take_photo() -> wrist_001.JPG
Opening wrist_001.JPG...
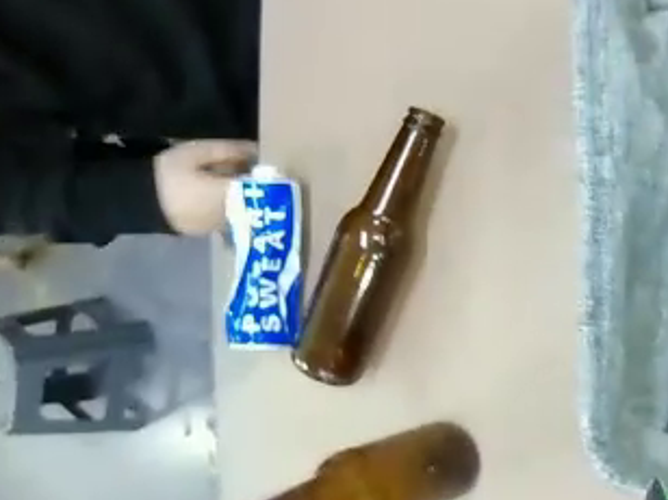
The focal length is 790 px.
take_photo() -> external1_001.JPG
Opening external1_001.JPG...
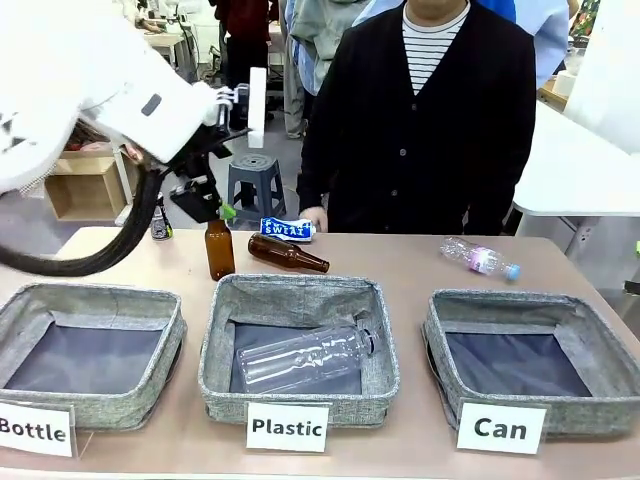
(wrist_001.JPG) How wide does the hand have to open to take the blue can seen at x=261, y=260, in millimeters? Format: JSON {"result_mm": 51}
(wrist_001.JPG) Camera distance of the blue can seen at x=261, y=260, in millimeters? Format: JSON {"result_mm": 567}
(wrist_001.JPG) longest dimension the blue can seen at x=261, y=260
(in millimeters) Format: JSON {"result_mm": 132}
